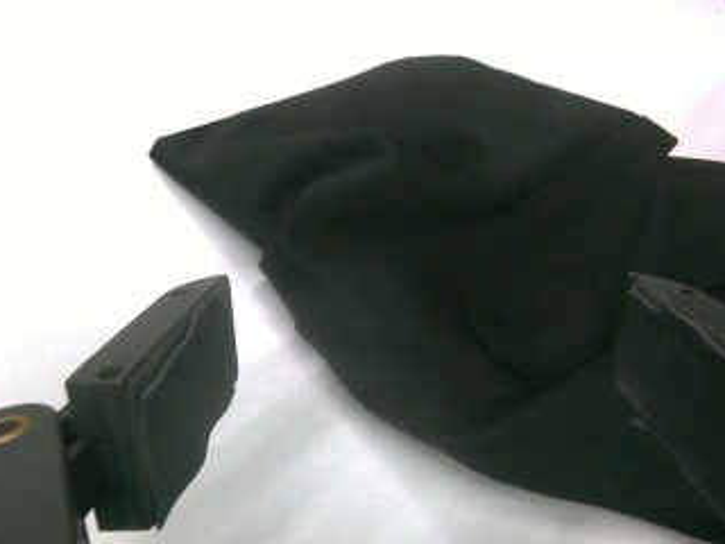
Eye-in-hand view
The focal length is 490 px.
(1) Tell me the distance from the viewpoint to pixel <402, 379>. A rough figure will do. Use a full sentence.
Solution: In this image, the depth of pixel <402, 379> is roughly 0.15 m.
(2) At what distance from the camera does pixel <39, 377> appear? A rough figure will do. Tell me briefly.
Solution: From the lens, pixel <39, 377> is about 0.14 m away.
(3) What is the distance between the camera and pixel <207, 191>? A rough figure will do. Tell me briefly.
Solution: The camera depth at pixel <207, 191> is 0.18 m.
(4) how far away is pixel <241, 329> from the camera in this shot
A rough figure will do. Tell me briefly.
Solution: The picture puts pixel <241, 329> at a depth of 0.16 m.
(5) What distance separates pixel <340, 191> from the camera? A rough figure will do. Tell me briefly.
Solution: Pixel <340, 191> sits 0.17 m from the camera.
(6) Which one is more in the foreground, pixel <195, 211> or pixel <683, 318>? Use a full sentence.
Solution: Between pixel <195, 211> and pixel <683, 318>, the one more in the foreground is pixel <683, 318>.
